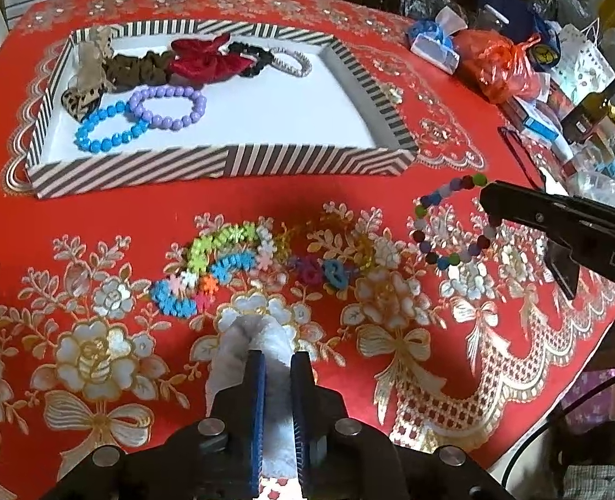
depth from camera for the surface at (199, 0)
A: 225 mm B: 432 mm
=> B
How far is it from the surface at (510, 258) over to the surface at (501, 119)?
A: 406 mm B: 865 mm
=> A
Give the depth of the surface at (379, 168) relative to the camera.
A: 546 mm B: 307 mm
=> B
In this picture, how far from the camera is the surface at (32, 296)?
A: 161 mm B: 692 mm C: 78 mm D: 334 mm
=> A
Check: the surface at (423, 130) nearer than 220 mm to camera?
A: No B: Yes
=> A
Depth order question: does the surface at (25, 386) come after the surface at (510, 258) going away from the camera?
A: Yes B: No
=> B
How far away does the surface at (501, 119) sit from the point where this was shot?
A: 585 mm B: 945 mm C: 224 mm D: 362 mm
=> A
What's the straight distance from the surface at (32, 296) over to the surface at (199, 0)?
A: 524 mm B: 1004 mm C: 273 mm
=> A
